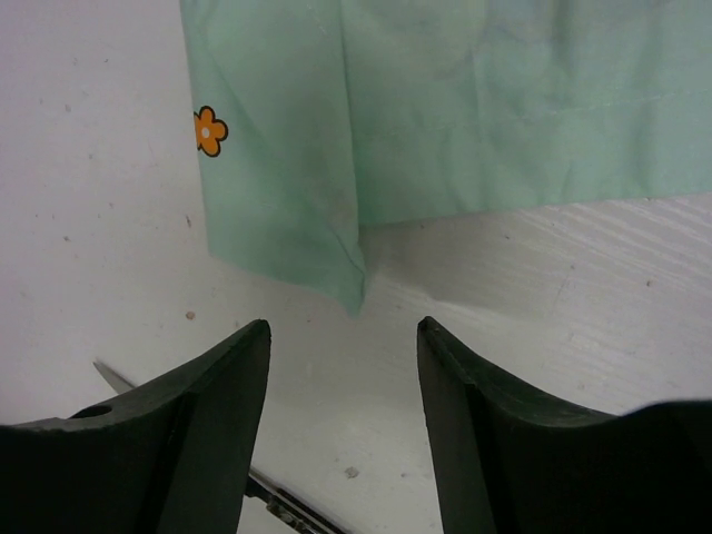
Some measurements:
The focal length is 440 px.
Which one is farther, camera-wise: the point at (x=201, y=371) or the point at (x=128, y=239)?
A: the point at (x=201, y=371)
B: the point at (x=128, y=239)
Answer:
B
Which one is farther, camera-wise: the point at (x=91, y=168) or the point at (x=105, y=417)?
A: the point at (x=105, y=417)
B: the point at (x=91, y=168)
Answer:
B
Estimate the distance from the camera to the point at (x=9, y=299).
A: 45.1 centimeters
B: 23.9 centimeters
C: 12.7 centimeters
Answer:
B
